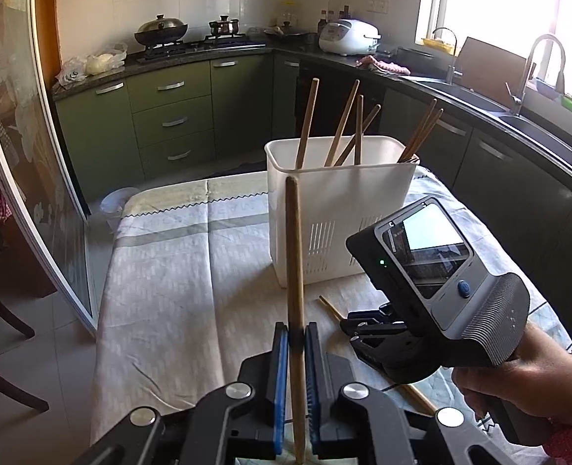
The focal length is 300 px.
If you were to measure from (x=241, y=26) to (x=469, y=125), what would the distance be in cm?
182.0

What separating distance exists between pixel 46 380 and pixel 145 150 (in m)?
1.30

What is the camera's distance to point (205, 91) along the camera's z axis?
156.1 centimetres

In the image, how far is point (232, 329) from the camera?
0.30 meters

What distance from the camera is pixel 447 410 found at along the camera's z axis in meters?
0.06

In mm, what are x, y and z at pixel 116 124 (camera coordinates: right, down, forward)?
(-911, -597, 1386)

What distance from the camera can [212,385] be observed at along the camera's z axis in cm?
25.4

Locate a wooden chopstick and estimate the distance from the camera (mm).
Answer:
(295, 250), 124 mm

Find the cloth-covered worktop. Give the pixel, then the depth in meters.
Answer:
(198, 255), 0.387 meters

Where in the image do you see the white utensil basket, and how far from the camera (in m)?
(337, 215), 0.288 m

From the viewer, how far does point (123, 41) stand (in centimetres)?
148.2

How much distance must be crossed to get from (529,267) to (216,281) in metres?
0.95

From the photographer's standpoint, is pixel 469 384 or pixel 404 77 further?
pixel 404 77

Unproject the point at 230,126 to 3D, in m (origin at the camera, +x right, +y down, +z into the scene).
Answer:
(-0.345, -0.659, 1.792)

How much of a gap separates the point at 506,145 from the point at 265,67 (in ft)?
4.62

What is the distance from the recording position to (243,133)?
187.0 cm

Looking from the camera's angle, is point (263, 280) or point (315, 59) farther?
point (315, 59)

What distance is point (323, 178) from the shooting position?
253 mm

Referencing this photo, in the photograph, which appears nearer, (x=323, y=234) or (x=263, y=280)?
(x=323, y=234)

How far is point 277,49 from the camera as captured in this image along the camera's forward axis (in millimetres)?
1550
